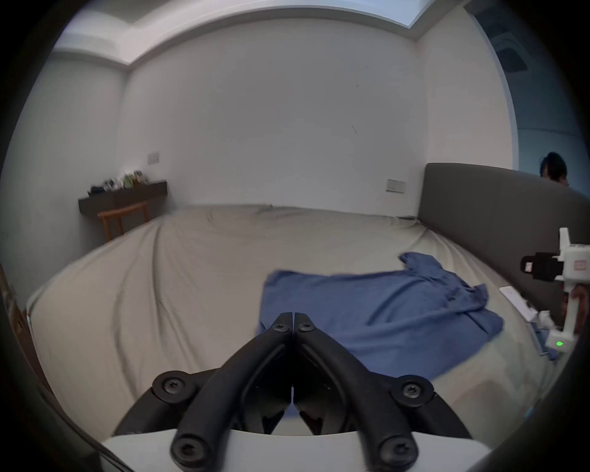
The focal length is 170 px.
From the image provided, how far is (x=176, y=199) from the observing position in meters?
1.36

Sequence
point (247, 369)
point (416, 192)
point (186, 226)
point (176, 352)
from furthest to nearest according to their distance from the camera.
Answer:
1. point (416, 192)
2. point (186, 226)
3. point (176, 352)
4. point (247, 369)

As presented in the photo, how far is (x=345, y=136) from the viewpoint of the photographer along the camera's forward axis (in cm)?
113.1

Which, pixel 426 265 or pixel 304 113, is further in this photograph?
pixel 304 113

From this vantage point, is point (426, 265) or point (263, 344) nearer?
point (263, 344)

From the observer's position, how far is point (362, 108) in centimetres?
103.5

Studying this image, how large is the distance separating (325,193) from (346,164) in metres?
0.28

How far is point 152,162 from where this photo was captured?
4.059ft

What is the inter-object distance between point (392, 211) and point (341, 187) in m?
0.49

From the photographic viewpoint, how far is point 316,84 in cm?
98.9

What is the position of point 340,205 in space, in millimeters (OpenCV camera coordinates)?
(354, -247, 1324)

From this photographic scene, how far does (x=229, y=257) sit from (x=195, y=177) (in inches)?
44.08

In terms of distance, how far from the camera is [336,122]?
1.10 m

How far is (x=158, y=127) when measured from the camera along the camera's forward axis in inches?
43.78

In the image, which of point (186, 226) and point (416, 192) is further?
point (416, 192)

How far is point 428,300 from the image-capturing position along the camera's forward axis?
0.38 meters

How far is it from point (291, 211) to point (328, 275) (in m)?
0.78

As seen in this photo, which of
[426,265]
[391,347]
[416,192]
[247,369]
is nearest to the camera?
[247,369]

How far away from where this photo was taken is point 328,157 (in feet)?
3.93

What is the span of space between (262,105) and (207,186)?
2.601 feet

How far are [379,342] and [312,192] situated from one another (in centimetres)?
115.6

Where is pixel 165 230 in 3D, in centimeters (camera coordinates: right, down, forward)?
(-68.2, -3.2, 76.1)

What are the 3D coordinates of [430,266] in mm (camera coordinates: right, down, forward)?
(514, 112, 529)
